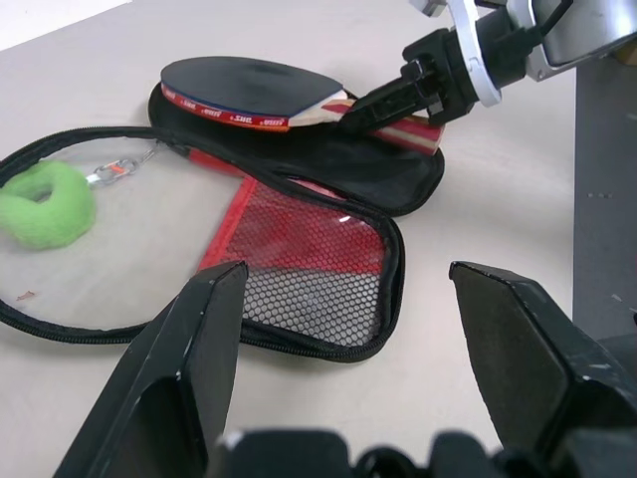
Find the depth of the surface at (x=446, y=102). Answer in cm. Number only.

27.9

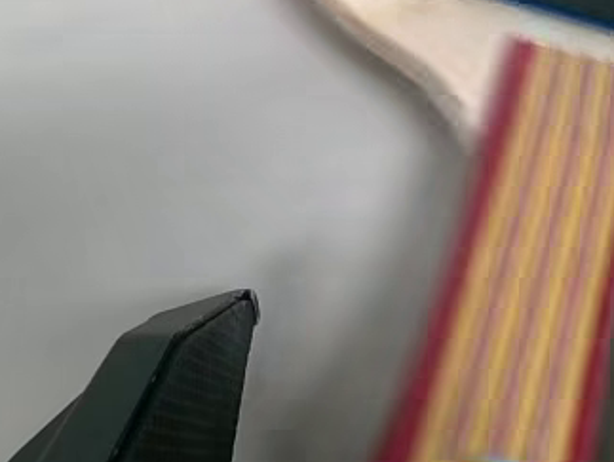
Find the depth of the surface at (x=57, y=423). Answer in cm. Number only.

7.3

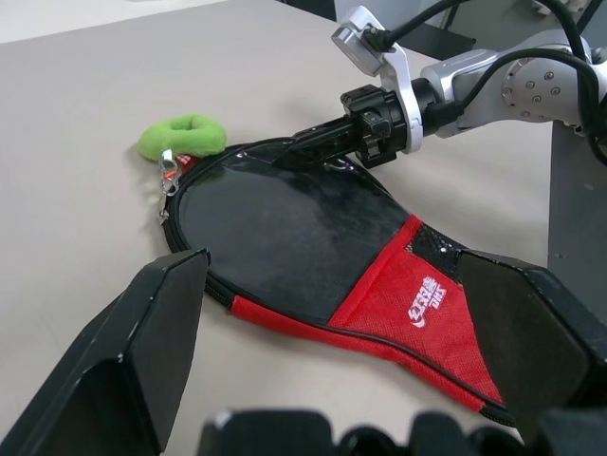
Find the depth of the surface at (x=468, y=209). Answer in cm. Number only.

34.3

